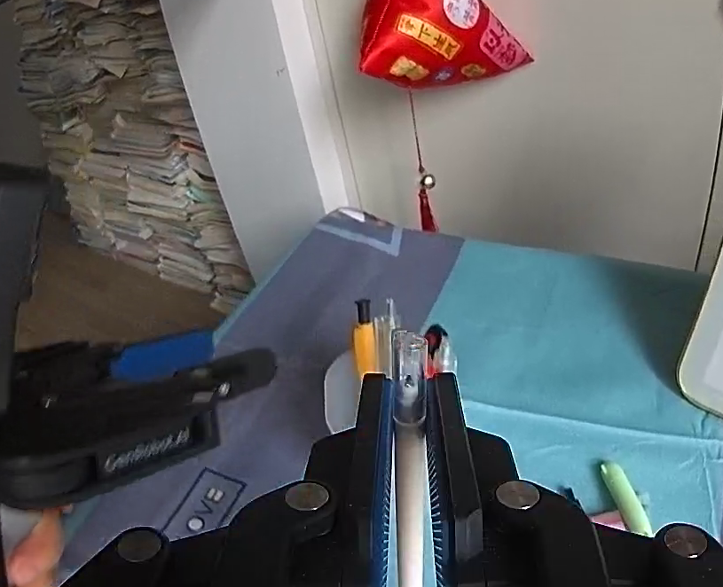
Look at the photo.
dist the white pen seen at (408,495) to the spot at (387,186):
73 centimetres.
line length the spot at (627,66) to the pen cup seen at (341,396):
48 centimetres.
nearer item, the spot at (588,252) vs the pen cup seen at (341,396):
The pen cup seen at (341,396).
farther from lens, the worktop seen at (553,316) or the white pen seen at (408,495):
The worktop.
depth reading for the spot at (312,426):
40 centimetres.
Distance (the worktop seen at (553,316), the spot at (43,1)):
133 centimetres.
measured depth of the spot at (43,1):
103 centimetres.
